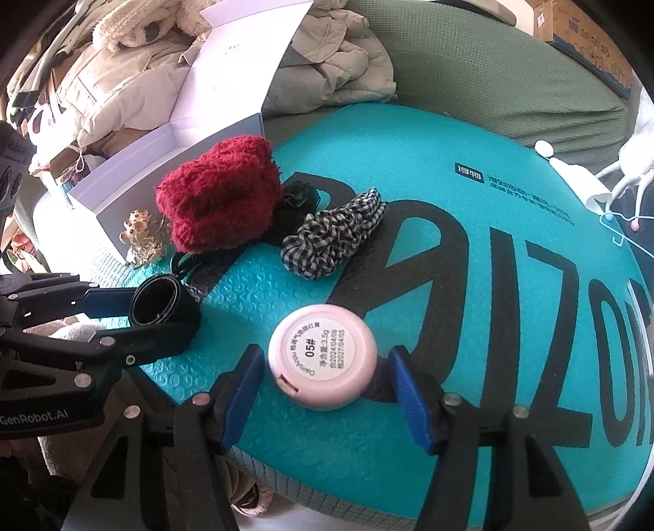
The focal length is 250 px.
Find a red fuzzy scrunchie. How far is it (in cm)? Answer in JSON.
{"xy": [219, 199], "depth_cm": 9.9}
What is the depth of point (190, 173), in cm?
9.6
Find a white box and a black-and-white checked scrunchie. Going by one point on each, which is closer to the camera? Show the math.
White box: pixel (225, 87), depth: about 25.7 cm
Black-and-white checked scrunchie: pixel (328, 237), depth: about 14.3 cm
Compare the depths: 14.3 < 25.7
Answer: black-and-white checked scrunchie
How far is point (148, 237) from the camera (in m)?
0.147
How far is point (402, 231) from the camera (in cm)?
18.3
